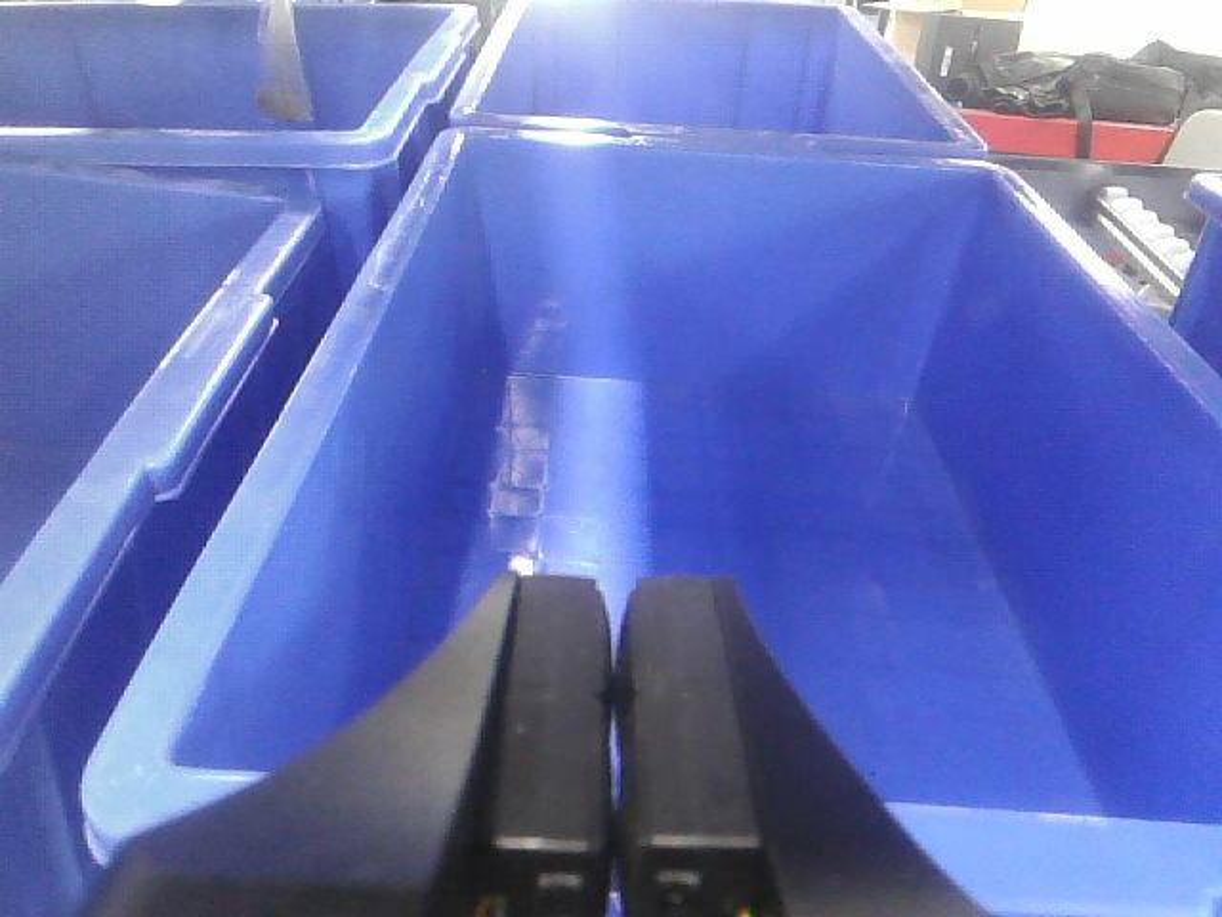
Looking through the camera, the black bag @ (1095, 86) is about 172.7 centimeters away.
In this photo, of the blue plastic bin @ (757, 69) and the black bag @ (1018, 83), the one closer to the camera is the blue plastic bin.
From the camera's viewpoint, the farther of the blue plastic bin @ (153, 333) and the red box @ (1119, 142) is the red box.
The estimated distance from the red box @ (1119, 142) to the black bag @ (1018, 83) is 20.9 centimeters.
